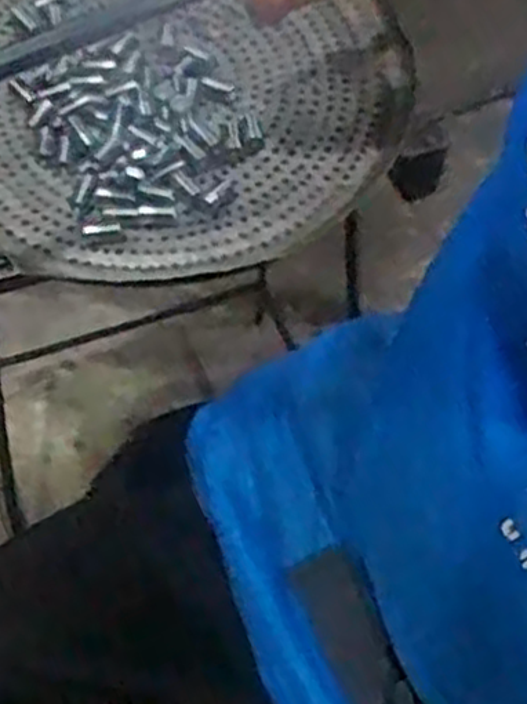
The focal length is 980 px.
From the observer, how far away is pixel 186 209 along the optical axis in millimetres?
711

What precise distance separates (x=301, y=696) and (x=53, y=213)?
385 millimetres

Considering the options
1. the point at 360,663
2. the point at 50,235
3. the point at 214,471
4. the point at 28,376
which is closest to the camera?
the point at 360,663

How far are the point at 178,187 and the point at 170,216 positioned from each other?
26mm

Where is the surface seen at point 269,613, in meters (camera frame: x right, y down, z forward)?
(0.003, 0.140, 0.530)

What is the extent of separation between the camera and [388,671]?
463 mm

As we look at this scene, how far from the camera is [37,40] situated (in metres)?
0.81

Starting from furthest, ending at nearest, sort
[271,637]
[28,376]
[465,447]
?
[28,376] > [271,637] > [465,447]

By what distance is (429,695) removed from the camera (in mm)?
425

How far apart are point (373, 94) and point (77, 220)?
0.24 metres

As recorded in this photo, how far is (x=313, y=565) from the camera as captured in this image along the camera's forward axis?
508 mm

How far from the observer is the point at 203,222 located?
705 millimetres

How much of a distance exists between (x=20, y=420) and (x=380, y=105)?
83.7cm

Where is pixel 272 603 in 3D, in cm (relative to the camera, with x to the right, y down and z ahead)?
(0.5, 13.5, 53.0)

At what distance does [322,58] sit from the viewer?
78.8 cm

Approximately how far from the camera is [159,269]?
687mm

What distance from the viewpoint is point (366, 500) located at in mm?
470

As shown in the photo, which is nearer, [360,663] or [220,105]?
[360,663]

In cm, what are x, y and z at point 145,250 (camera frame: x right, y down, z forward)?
(-8.4, -7.2, 69.2)

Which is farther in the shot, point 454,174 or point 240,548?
point 454,174

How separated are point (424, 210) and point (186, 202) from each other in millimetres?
220

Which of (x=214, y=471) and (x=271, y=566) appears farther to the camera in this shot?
(x=214, y=471)

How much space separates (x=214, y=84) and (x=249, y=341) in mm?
731
